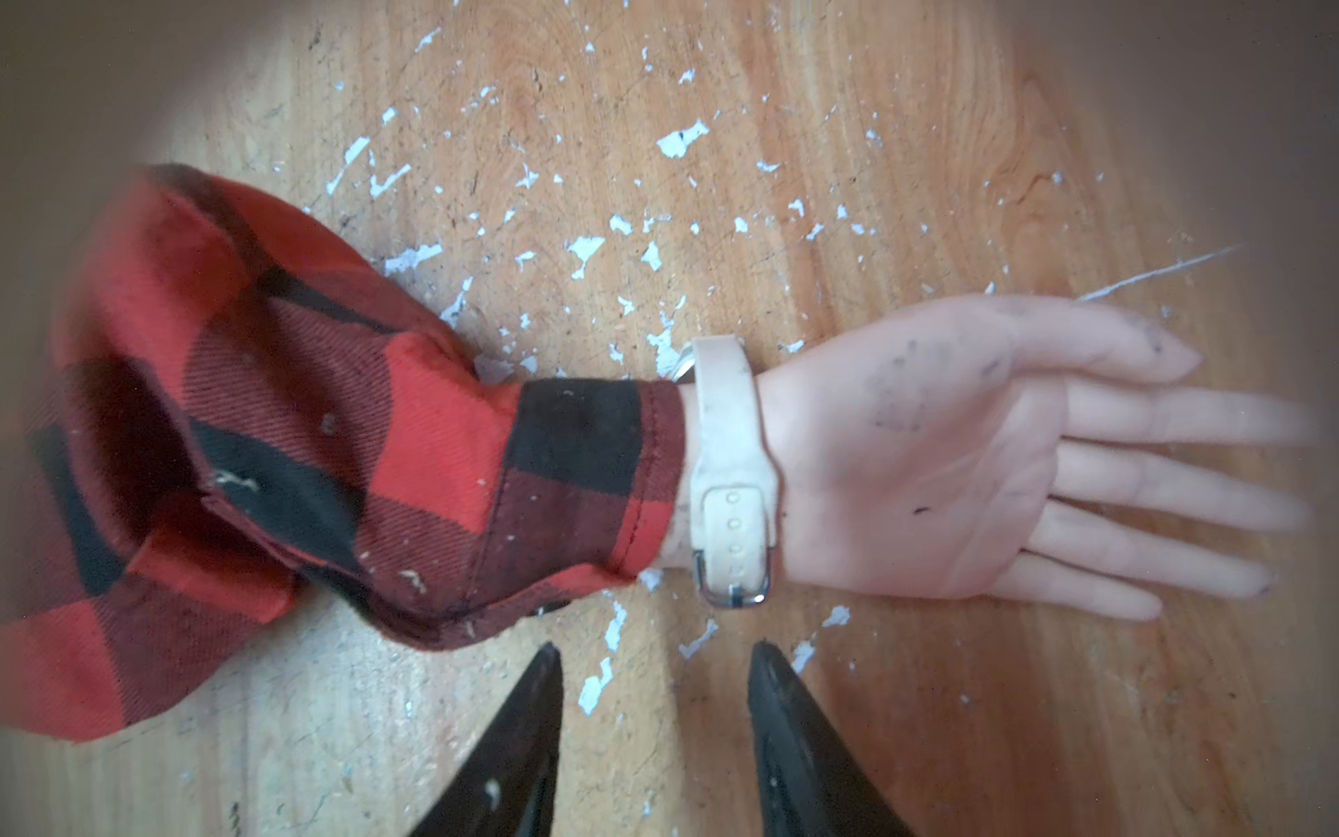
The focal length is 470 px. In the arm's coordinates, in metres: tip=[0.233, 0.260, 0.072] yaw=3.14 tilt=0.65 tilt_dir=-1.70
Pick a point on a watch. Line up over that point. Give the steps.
Watch: pixel (732, 480)
Spot straight below the gripper: (641, 609)
Gap right in the image ~ 0.018 m
Gap up in the image ~ 0.037 m
Image right, in the arm's axes = (cos(yaw), sin(yaw)) = (cos(3.14), sin(3.14)) = (-1.000, 0.002)
Image up, in the arm's axes = (-sin(yaw), cos(yaw)) = (-0.002, -1.000)
Move = gap right * image right + gap up * image up = 0.018 * (-1.000, 0.002) + 0.037 * (-0.002, -1.000) = (-0.018, -0.037) m
Goal = tip + move = (0.233, 0.260) + (-0.018, -0.037) = (0.215, 0.223) m
Length of the move = sqrt((-0.018)**2 + (-0.037)**2) = 0.041 m
Lined up before moving (within 0.02 m)? 0.041 >= 0.02, so no
